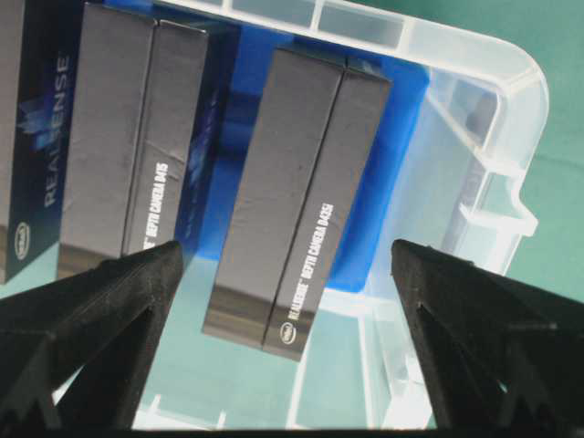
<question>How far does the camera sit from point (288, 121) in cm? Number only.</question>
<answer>25.3</answer>
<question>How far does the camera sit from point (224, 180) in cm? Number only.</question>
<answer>37.0</answer>
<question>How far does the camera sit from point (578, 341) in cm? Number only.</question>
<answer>8.7</answer>
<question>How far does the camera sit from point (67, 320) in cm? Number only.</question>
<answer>10.0</answer>
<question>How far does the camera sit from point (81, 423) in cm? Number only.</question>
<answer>11.6</answer>
